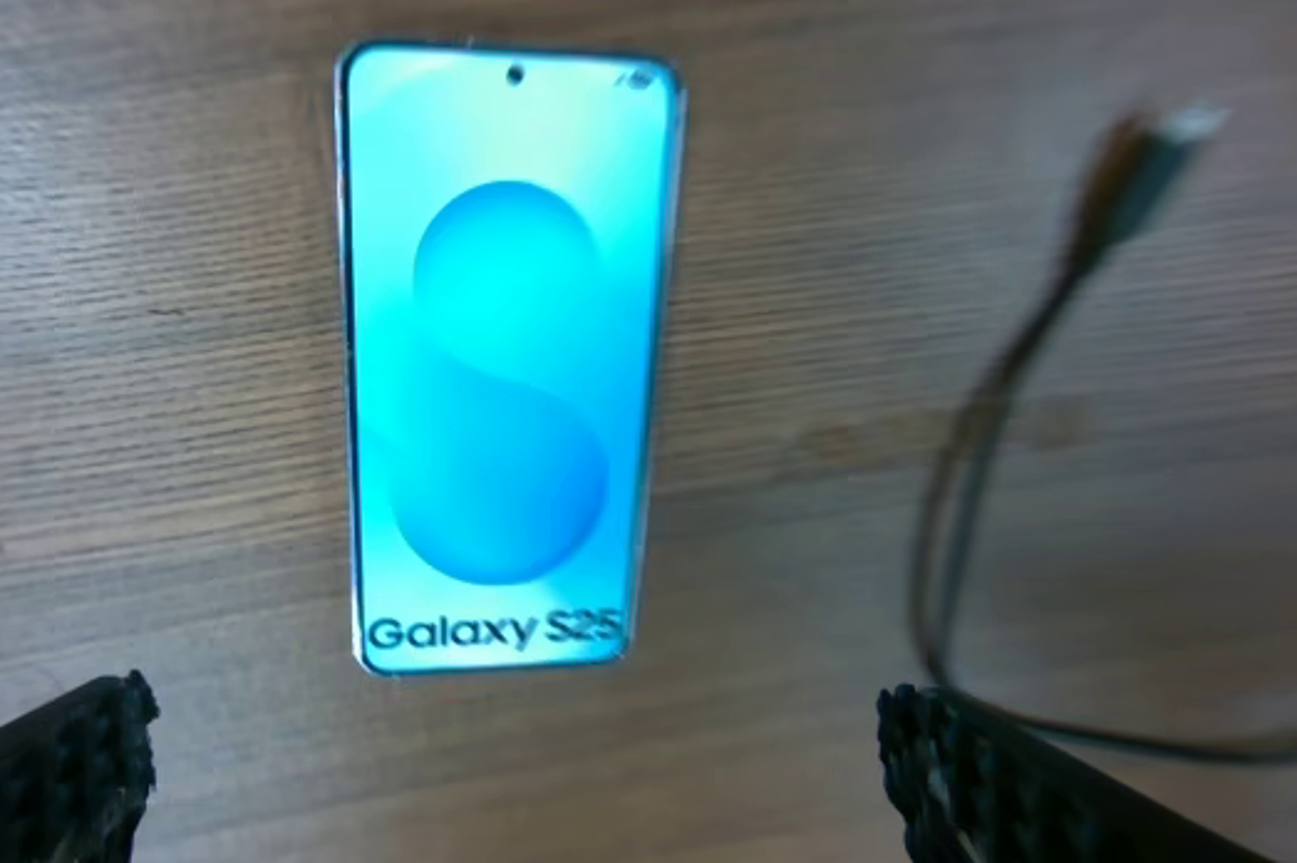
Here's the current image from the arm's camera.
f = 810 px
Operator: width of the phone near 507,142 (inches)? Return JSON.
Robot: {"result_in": 2.7}
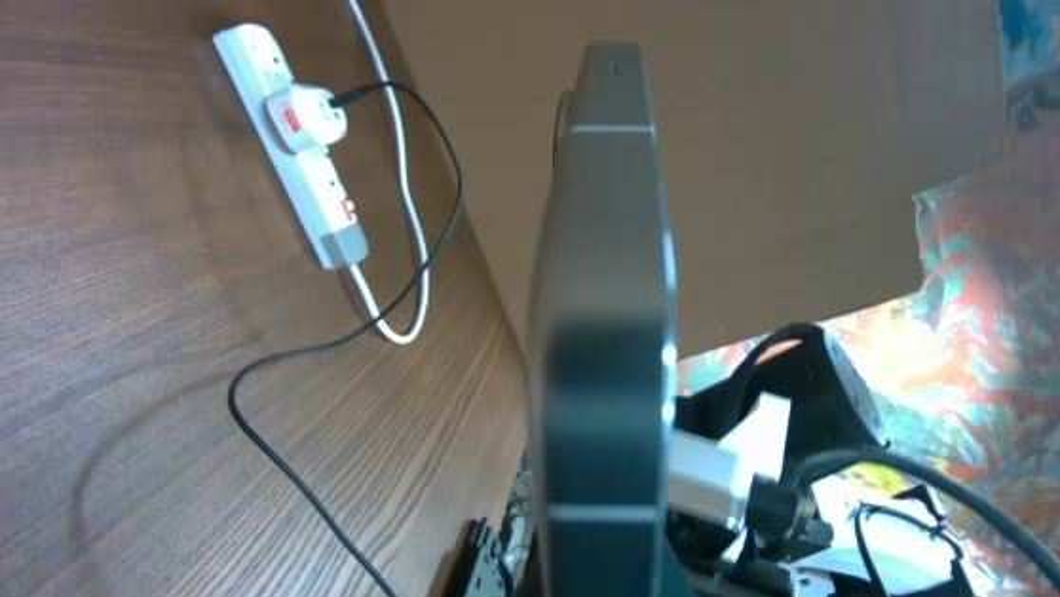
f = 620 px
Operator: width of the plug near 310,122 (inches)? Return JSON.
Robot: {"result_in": 1.8}
